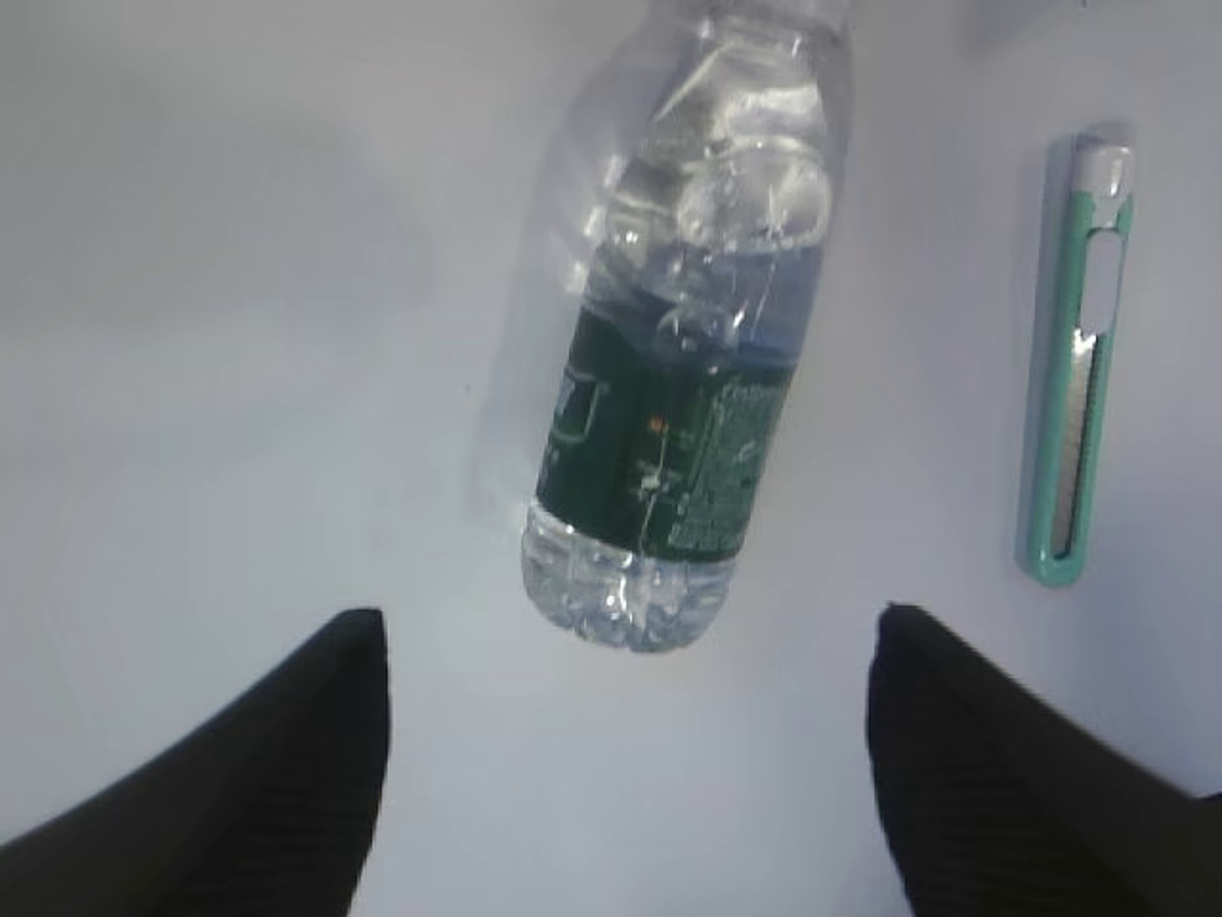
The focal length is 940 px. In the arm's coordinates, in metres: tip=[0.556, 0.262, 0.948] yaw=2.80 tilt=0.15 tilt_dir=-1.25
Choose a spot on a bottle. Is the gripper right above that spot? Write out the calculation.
Bottle: at (684, 348)
Spot straight below the gripper: (665, 439)
Offset right in the image ~ 0.004 m
Offset up in the image ~ 0.023 m
Image right, in the arm's axes = (cos(yaw), sin(yaw)) = (cos(2.80), sin(2.80)) = (-0.942, 0.335)
Image up, in the arm's axes = (-sin(yaw), cos(yaw)) = (-0.335, -0.942)
Move = offset right * image right + offset up * image up = 0.004 * (-0.942, 0.335) + 0.023 * (-0.335, -0.942) = (-0.011, -0.020) m
Goal = tip + move = (0.556, 0.262) + (-0.011, -0.020) = (0.545, 0.242) m
Distance to move = sqrt((-0.011)**2 + (-0.020)**2) = 0.023 m
Lined up (within 0.02 m)? 0.023 >= 0.02, so no
